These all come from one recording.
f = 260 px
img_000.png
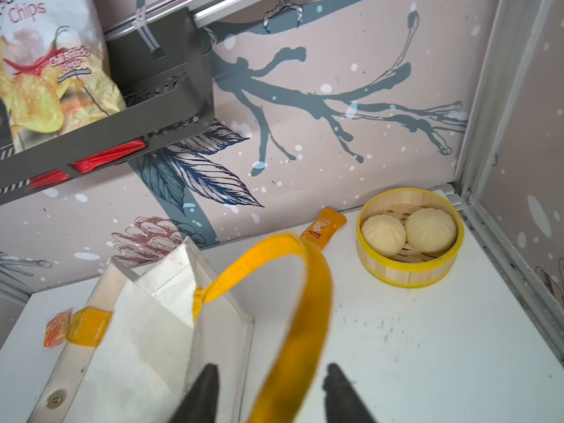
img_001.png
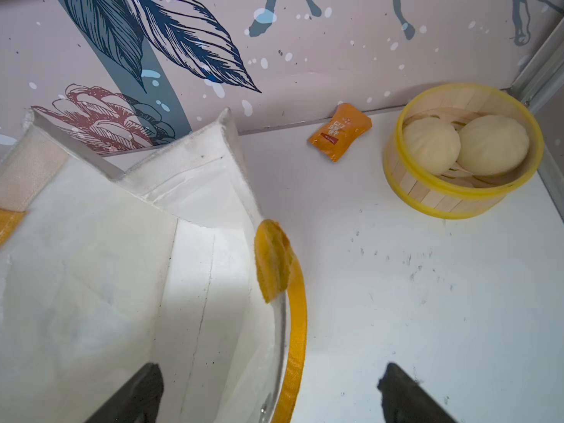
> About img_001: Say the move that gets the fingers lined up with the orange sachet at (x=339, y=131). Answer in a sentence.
The alignment correction needed for the orange sachet at (x=339, y=131) in the gripper's own frame is 11.3 cm to the right and 3.1 cm up.
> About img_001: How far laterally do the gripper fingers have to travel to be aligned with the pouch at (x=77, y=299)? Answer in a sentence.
Seen from the wrist camera, the pouch at (x=77, y=299) is offset from the fingertips by 18.6 cm to the left.
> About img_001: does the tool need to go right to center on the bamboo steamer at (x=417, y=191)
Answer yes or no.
Yes.
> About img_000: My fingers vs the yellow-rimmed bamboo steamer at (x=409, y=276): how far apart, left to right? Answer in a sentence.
The TCP must translate sideways to align with the yellow-rimmed bamboo steamer at (x=409, y=276), by 22.8 cm to the right.
